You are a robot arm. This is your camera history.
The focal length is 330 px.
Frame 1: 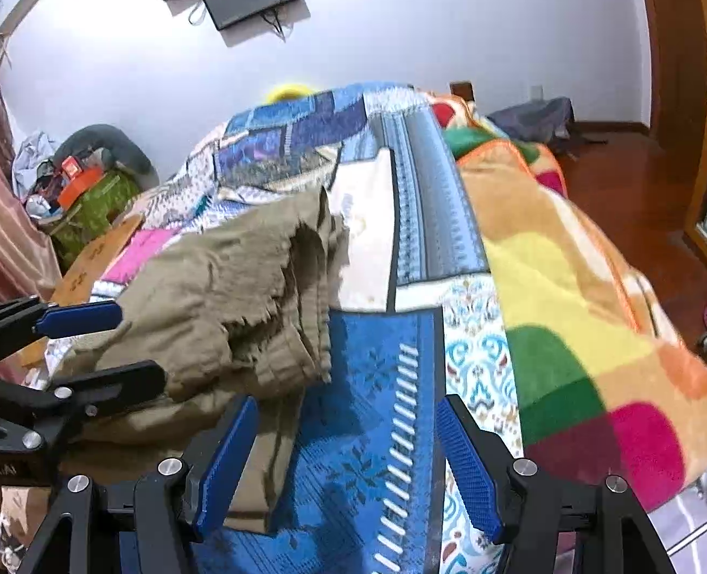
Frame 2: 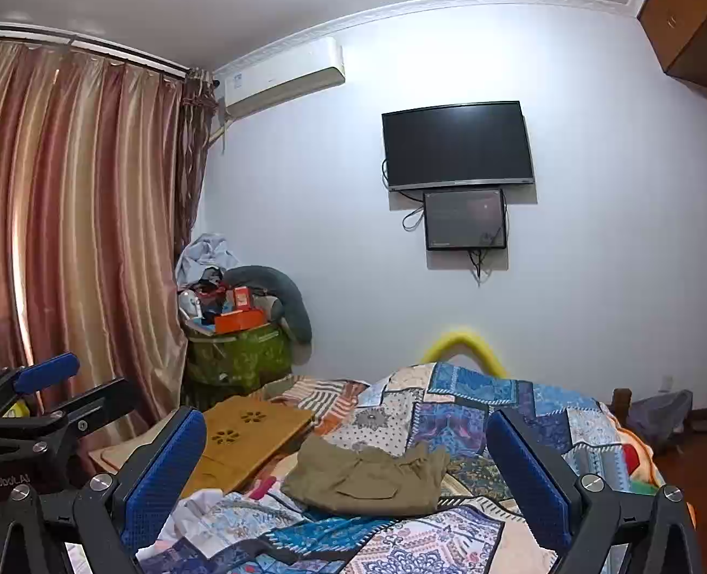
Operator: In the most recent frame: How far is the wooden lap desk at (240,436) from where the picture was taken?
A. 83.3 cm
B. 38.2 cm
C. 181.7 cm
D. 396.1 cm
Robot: A.
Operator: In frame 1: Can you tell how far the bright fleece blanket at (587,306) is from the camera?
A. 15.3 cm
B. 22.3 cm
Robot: B.
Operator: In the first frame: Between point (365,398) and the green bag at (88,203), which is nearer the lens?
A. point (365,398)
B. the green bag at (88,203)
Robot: A.
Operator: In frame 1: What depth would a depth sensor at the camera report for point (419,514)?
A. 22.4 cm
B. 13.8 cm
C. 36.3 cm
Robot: B.
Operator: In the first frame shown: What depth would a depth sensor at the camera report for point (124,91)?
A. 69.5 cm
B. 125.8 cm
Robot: B.
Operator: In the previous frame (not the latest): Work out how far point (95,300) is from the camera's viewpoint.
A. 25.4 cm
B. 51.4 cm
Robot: B.
